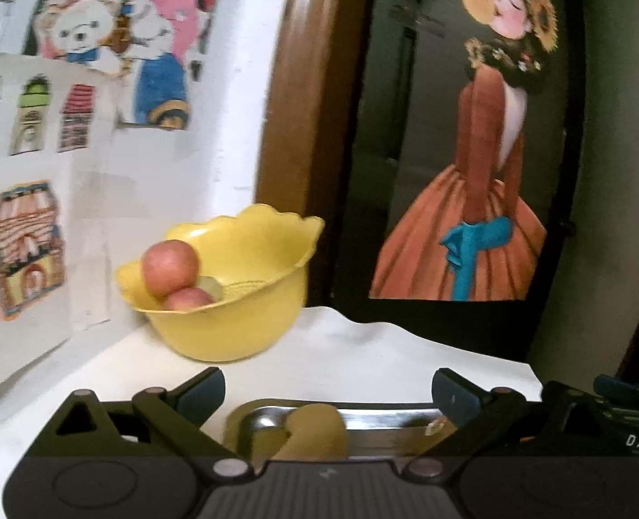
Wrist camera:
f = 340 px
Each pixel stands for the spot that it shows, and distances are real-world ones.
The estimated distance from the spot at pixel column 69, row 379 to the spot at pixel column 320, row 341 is 29.1 centimeters.
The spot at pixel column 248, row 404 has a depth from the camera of 26.6 centimeters.
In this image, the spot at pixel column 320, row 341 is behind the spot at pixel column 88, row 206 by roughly 13.2 centimeters.
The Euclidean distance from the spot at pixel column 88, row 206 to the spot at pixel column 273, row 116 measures 28.6 centimeters.
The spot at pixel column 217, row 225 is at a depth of 41.9 centimeters.
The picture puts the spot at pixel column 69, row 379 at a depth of 23.8 centimeters.
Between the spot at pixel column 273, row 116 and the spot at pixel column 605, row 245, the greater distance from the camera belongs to the spot at pixel column 605, row 245.
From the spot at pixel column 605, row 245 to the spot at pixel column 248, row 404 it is 128.9 centimeters.
